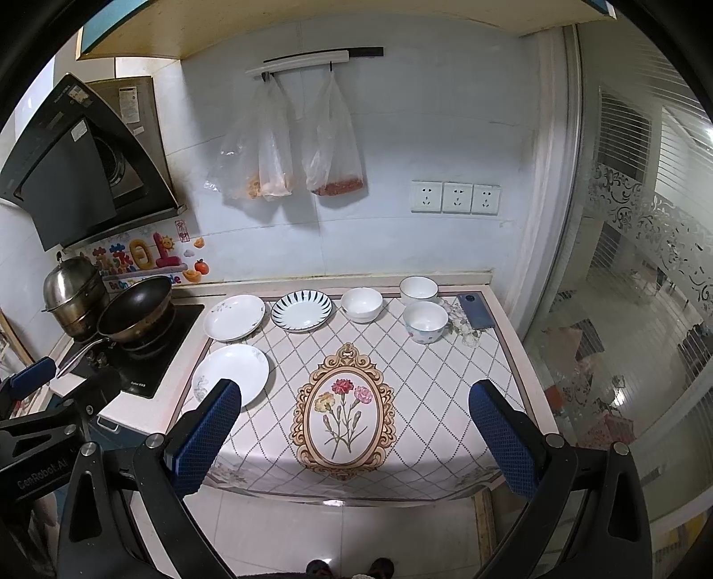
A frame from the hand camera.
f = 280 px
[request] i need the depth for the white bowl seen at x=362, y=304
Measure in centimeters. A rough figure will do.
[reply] 79 cm
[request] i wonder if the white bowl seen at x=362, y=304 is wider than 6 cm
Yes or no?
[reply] yes
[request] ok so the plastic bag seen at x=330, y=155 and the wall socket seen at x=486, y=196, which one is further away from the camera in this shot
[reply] the wall socket
